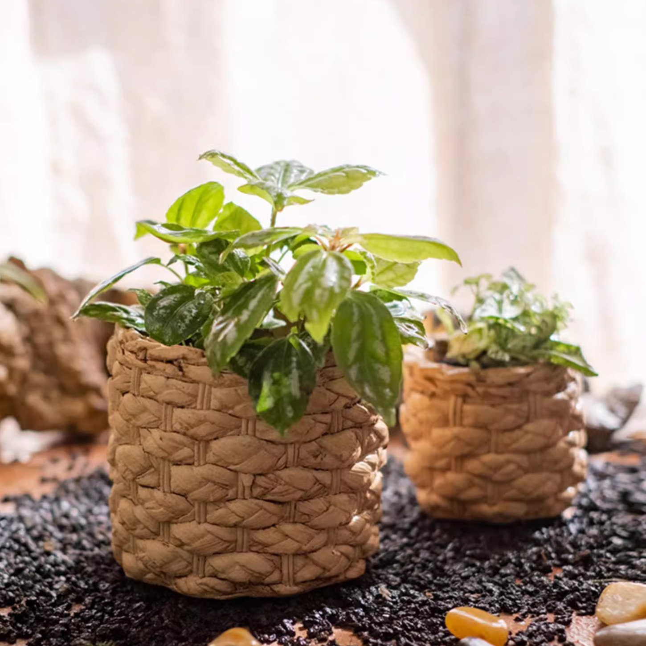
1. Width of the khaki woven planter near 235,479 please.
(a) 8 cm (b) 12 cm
b
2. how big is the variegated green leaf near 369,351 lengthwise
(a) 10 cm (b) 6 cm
b
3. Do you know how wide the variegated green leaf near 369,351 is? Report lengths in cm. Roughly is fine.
3 cm
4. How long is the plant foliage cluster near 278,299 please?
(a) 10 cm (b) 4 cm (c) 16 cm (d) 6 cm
c
